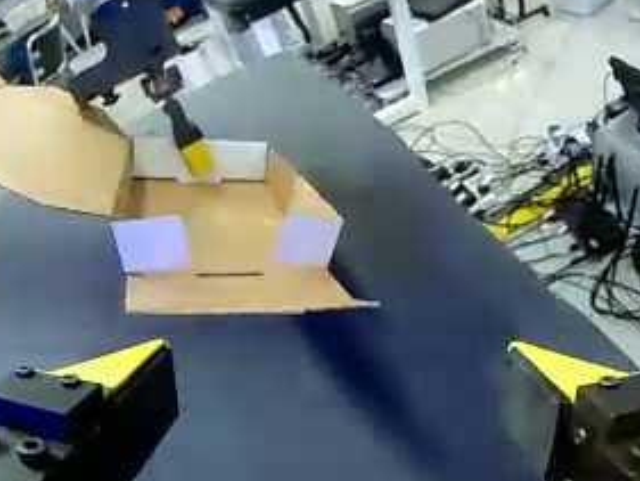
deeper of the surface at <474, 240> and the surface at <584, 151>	the surface at <584, 151>
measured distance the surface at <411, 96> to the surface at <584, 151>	0.76 m
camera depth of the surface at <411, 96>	1.87 m
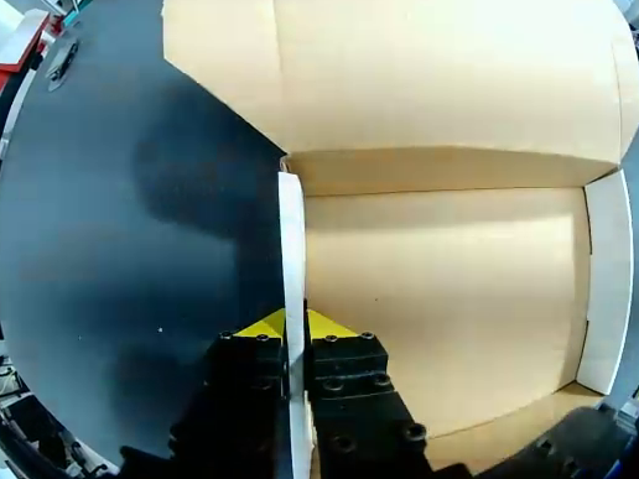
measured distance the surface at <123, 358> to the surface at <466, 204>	0.22 m
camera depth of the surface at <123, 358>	0.12 m
